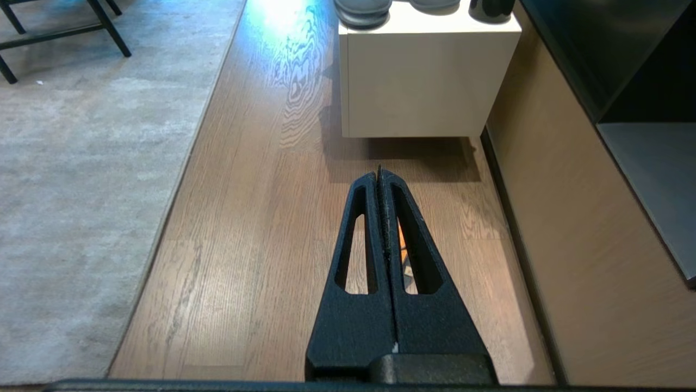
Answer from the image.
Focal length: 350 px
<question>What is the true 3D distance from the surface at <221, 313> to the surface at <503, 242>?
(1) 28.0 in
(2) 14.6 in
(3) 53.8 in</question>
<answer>1</answer>
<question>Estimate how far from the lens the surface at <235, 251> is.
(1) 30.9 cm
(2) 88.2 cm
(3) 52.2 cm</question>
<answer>2</answer>
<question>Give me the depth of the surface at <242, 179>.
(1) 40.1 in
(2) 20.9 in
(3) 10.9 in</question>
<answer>1</answer>
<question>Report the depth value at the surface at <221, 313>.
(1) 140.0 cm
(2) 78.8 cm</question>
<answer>2</answer>
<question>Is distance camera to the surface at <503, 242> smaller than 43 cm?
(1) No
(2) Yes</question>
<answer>1</answer>
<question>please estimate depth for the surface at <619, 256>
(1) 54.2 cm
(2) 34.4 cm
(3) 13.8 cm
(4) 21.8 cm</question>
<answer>1</answer>
